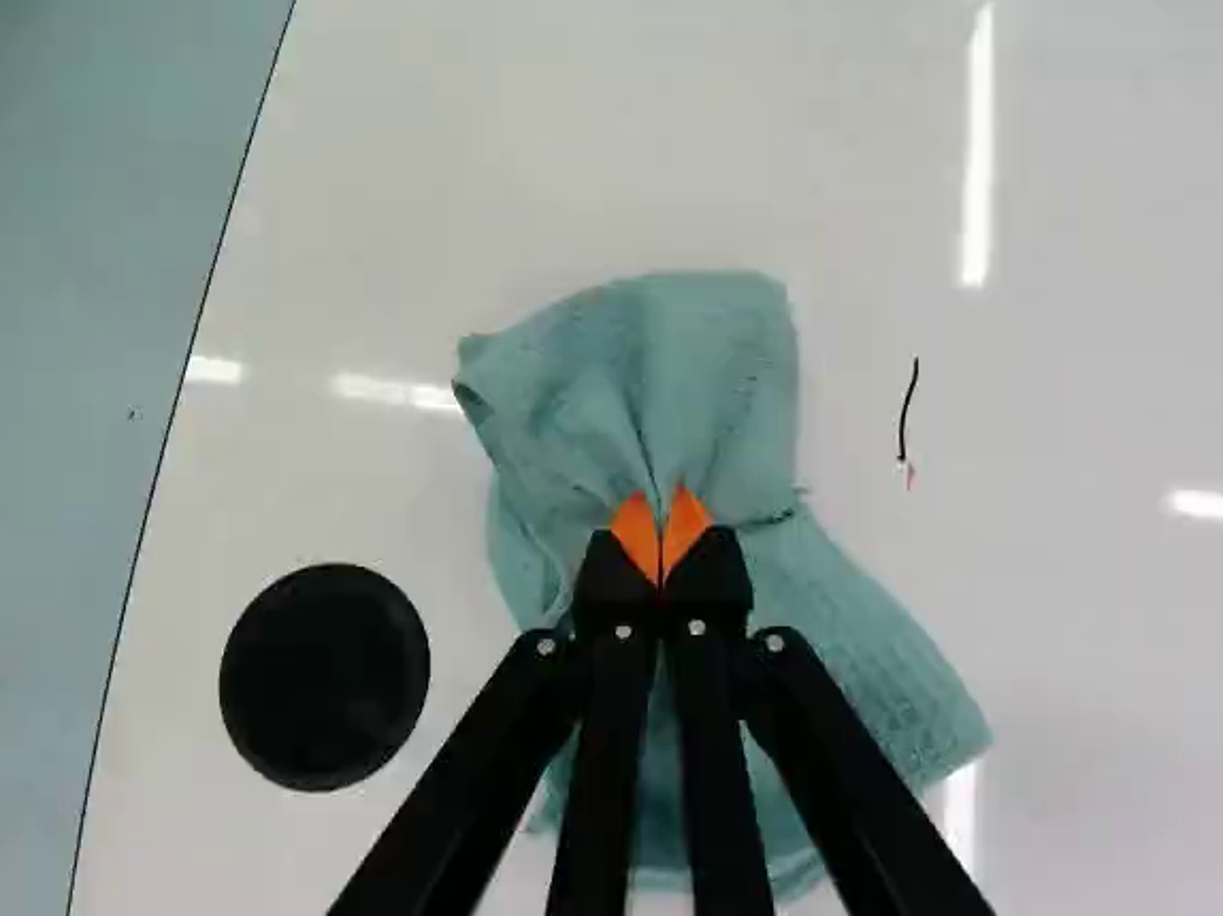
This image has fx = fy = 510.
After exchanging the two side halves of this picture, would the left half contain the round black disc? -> No
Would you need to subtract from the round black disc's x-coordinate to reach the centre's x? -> No
